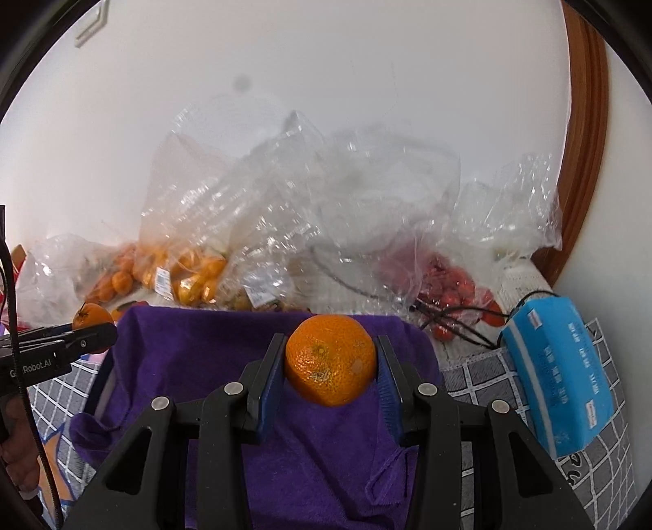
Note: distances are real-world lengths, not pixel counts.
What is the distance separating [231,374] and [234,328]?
0.153 ft

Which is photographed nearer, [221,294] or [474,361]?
[474,361]

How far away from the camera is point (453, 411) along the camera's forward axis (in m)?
0.062

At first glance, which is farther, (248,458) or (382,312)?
(382,312)

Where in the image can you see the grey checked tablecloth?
(603,461)

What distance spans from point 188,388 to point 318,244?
0.193 m

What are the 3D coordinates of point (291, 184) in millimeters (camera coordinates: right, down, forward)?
(-36, -86, 219)

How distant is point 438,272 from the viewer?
0.273 metres

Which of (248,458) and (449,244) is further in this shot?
(449,244)

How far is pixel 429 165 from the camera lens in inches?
11.76

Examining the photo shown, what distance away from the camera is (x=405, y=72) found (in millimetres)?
218

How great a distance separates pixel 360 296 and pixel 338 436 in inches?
5.55

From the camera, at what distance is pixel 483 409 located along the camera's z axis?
6.6 centimetres

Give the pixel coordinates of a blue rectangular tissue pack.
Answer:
(558, 375)

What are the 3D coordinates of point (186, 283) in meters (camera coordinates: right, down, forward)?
(-0.182, 0.008, 0.280)

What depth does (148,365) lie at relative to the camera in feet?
0.719

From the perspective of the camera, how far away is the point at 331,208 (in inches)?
7.99

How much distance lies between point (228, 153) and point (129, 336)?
0.265 metres

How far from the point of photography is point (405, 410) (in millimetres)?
67
